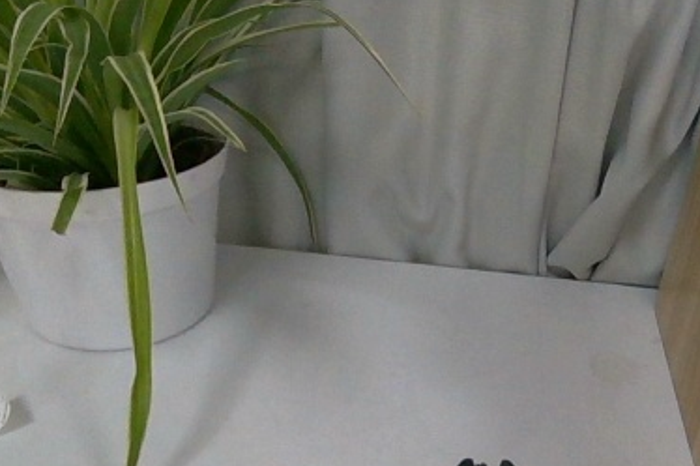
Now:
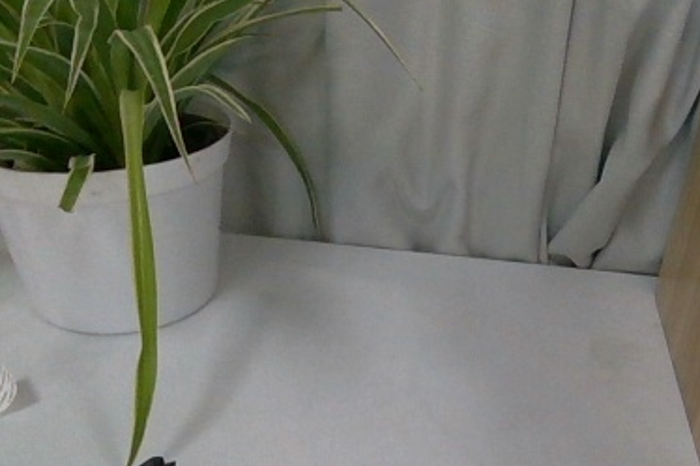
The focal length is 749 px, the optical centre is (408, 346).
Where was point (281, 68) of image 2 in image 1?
[278, 79]
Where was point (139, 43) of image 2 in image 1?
[131, 71]
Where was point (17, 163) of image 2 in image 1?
[10, 182]
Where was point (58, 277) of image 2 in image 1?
[53, 295]
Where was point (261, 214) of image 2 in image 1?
[258, 223]
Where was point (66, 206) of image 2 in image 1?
[59, 229]
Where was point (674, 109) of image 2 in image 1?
[675, 123]
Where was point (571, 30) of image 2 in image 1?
[571, 44]
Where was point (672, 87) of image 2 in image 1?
[673, 101]
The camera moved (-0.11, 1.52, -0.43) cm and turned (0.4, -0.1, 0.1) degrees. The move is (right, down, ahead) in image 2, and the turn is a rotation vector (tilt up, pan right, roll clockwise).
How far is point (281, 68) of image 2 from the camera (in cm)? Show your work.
Same point in image 1: (278, 79)
Lens distortion: small
Without the rotation = (278, 79) rotated by (-0.4, 0.1, -0.1) degrees = (279, 85)
Shift in y = 85 − 68 = 17 px
Pixels from centre = 85 − 346 = -261 px
Depth = (focal length × move down − pixels from centre × move ahead) ÷ shift = (749 × 1.52 − (-261) × (-0.43)) ÷ 17 = (1138.48 − 112.23) ÷ 17 = 1026.25 ÷ 17 = 60.4 cm
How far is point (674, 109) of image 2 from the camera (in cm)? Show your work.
Same point in image 1: (675, 123)
Lens distortion: small
Without the rotation = (675, 123) rotated by (-0.4, 0.1, -0.1) degrees = (676, 128)
Shift in y = 128 − 109 = 19 px
Pixels from centre = 128 − 346 = -218 px
Depth = (focal length × move down − pixels from centre × move ahead) ÷ shift = (749 × 1.52 − (-218) × (-0.43)) ÷ 19 = (1138.48 − 93.74) ÷ 19 = 1044.74 ÷ 19 = 55.0 cm
